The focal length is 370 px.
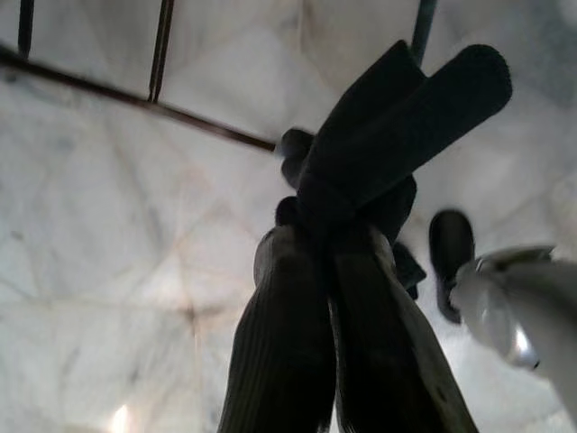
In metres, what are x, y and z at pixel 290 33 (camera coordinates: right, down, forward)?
(0.001, -0.320, 0.640)

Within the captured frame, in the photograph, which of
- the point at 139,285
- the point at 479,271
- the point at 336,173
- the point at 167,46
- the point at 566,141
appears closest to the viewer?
the point at 336,173

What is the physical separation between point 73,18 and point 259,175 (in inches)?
21.81

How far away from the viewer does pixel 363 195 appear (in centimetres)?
8.5

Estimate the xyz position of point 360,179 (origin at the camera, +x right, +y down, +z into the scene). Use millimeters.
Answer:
(16, -8, 83)

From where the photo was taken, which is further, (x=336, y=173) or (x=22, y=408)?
(x=22, y=408)

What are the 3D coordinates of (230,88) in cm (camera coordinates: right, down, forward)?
(-11.1, -23.2, 66.9)

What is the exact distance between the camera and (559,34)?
54.9 cm

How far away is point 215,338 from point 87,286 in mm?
340

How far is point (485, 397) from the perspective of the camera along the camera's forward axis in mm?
624

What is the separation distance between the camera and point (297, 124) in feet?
2.134

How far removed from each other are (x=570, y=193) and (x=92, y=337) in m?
1.005

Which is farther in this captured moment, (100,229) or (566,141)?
(100,229)

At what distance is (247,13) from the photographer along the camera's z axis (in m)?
0.650

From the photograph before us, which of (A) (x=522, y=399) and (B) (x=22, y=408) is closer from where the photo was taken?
(A) (x=522, y=399)

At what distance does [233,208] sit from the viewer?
2.290 ft

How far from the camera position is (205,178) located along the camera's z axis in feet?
2.314

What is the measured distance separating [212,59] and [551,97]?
572 mm

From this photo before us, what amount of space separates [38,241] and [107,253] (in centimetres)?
21.0

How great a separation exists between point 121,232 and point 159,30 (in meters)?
0.420

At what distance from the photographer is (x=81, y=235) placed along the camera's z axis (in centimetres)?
83.0

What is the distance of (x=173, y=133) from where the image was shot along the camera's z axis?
28.03 inches

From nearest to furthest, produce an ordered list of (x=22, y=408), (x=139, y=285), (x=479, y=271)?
(x=479, y=271) < (x=139, y=285) < (x=22, y=408)
